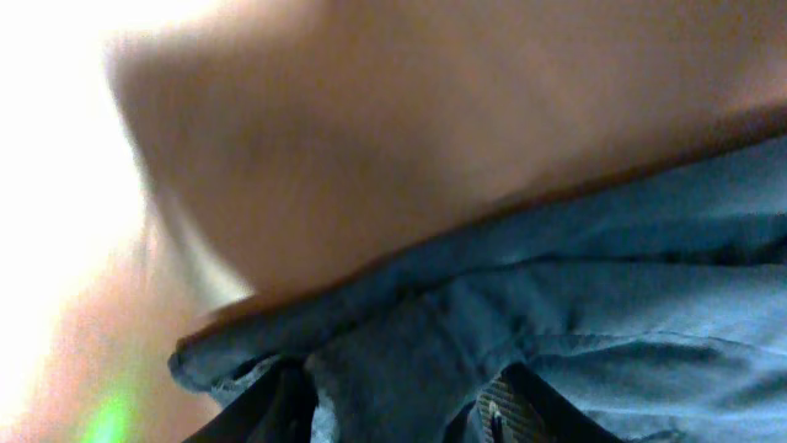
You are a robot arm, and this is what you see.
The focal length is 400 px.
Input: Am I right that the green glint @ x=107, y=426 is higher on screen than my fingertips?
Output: no
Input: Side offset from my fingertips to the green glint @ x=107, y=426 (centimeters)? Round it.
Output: left by 7
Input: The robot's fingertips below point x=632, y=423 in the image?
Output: no
